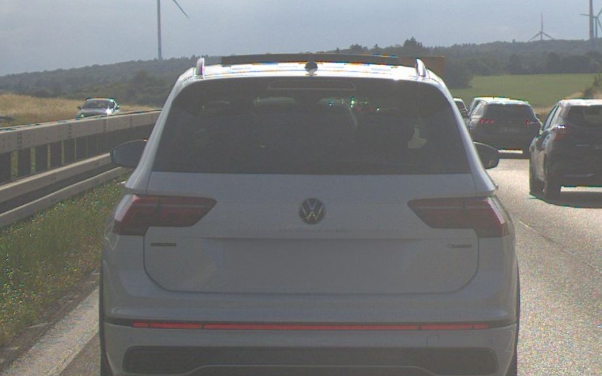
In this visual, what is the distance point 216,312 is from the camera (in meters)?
9.12

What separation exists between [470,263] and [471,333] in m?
0.28

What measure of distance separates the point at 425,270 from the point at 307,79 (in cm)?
100

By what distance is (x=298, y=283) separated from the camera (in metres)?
8.97

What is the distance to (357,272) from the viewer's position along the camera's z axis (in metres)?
8.90

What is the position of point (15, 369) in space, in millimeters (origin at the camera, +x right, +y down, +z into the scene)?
(-1580, 996, 12430)

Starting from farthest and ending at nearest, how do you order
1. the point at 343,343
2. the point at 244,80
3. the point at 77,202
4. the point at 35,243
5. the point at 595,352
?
the point at 77,202 > the point at 35,243 > the point at 595,352 > the point at 244,80 > the point at 343,343

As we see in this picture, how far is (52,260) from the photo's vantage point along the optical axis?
16593 mm

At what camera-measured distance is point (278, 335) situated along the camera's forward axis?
921 cm

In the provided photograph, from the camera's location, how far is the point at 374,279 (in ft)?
29.2

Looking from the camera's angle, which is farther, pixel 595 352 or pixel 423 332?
pixel 595 352

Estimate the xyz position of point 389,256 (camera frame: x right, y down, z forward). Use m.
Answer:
(0.35, 0.27, 8.93)

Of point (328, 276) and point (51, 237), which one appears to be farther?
point (51, 237)

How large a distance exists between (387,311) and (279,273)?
21.2 inches

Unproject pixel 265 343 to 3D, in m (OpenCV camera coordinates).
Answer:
(-0.14, 0.61, 8.81)

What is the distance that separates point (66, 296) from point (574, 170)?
16.1 m

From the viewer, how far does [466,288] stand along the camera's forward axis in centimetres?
897

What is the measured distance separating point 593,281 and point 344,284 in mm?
9288

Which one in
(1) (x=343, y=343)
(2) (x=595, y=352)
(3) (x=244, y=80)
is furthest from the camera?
(2) (x=595, y=352)

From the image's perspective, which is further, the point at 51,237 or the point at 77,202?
the point at 77,202

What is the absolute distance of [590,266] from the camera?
1939cm

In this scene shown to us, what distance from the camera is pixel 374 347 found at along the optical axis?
8.86m

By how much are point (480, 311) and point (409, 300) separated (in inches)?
15.7
